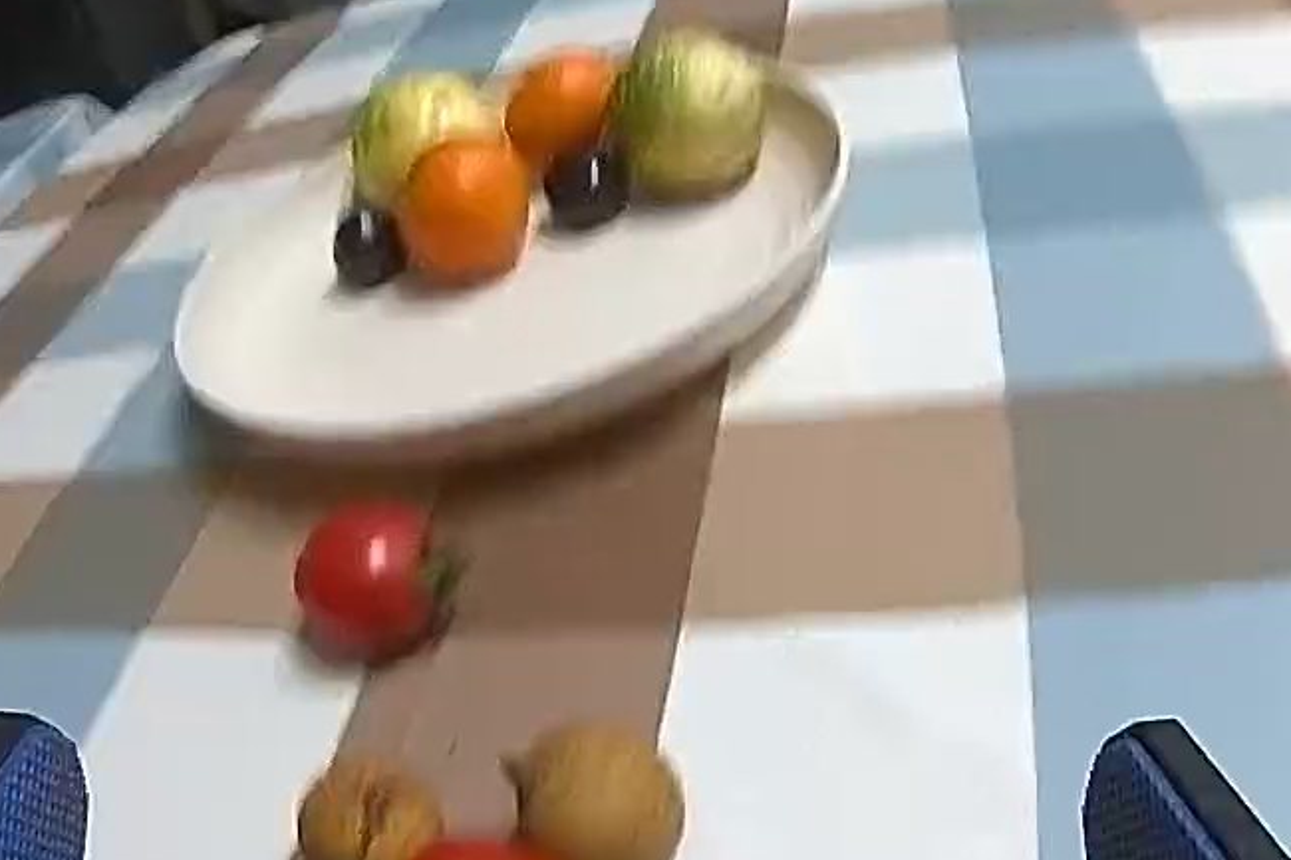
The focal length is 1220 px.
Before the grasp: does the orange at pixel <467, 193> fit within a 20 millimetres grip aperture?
No

